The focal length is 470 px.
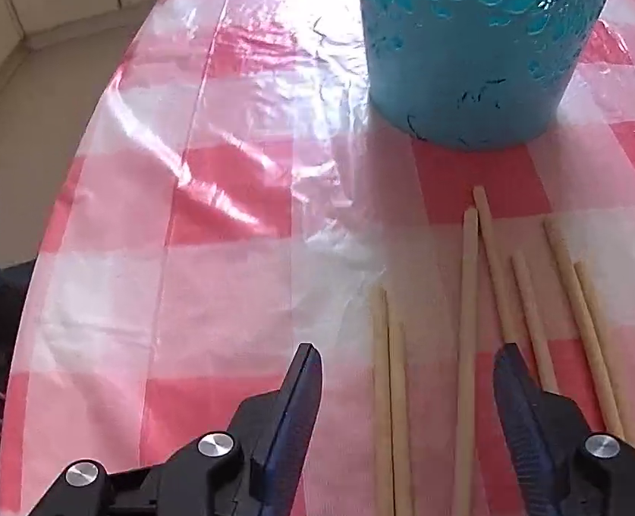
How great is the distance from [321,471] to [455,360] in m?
0.059

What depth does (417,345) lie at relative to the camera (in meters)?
0.158

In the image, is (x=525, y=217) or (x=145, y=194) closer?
(x=525, y=217)

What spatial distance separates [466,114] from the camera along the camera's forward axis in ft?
0.607

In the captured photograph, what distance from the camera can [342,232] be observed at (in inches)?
7.36

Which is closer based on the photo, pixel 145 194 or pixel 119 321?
pixel 119 321

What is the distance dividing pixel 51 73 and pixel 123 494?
1370 millimetres

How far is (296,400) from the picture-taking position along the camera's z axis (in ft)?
0.330

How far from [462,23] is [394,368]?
4.91 inches

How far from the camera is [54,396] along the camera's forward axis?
15.7 cm

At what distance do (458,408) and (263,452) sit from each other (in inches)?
3.32

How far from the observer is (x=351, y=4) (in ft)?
0.932

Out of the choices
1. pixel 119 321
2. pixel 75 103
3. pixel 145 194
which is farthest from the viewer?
pixel 75 103

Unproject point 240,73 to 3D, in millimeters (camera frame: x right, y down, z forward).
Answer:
(-47, -104, 251)

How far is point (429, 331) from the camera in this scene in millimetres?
160

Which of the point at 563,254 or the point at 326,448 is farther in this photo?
the point at 563,254

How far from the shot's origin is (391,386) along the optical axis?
0.151 m

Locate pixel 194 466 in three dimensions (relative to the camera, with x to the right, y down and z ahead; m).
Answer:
(-0.023, 0.037, 0.075)

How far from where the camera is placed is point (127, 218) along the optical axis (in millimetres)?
201

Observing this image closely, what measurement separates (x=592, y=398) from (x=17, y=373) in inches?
8.77

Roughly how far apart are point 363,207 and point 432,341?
6.4 centimetres

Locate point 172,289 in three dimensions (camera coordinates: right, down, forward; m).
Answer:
(-0.058, 0.013, 0.180)

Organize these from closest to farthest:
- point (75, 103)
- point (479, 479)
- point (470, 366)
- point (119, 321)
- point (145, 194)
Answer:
point (479, 479)
point (470, 366)
point (119, 321)
point (145, 194)
point (75, 103)
